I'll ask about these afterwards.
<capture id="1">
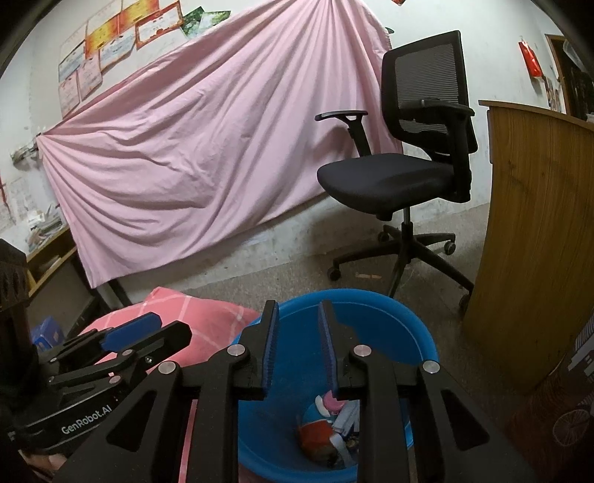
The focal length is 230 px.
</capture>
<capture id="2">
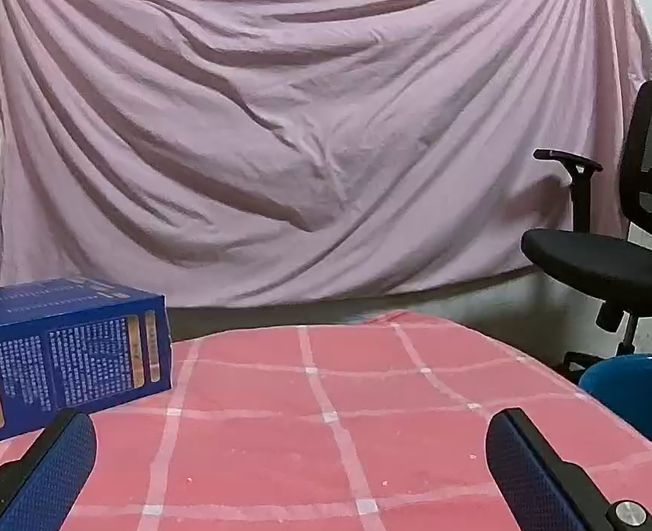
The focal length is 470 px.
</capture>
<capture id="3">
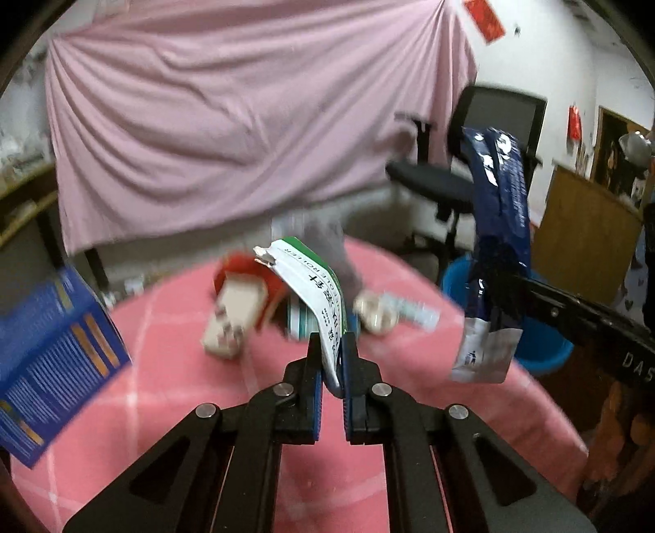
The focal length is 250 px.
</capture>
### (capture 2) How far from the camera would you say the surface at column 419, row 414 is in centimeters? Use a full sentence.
Relative to the camera, the surface at column 419, row 414 sits at a depth of 30.8 cm.

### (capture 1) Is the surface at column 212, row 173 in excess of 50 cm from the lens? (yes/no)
yes

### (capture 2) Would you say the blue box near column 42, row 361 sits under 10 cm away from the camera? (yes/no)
no

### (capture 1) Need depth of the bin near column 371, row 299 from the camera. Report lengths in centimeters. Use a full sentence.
Judging by eye, the bin near column 371, row 299 is 29.5 cm from the camera.

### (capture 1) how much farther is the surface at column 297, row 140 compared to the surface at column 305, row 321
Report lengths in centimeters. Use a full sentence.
The front-to-back separation from the surface at column 305, row 321 back to the surface at column 297, row 140 is 59.0 cm.

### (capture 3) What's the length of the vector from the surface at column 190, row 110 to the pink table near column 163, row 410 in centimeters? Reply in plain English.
Straight-line distance, the surface at column 190, row 110 to the pink table near column 163, row 410: 97.5 cm.

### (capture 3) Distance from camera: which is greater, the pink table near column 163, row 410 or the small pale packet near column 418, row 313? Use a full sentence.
Of the pink table near column 163, row 410 and the small pale packet near column 418, row 313, the one with the larger depth is the small pale packet.

